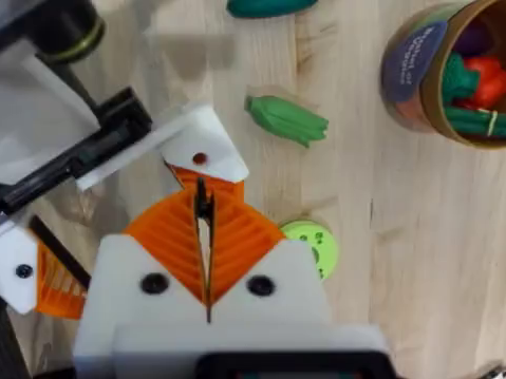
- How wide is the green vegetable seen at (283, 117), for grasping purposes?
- 1.4 inches.
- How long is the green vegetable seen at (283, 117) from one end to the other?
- 3.6 inches.
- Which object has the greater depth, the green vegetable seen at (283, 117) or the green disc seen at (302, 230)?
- The green disc.
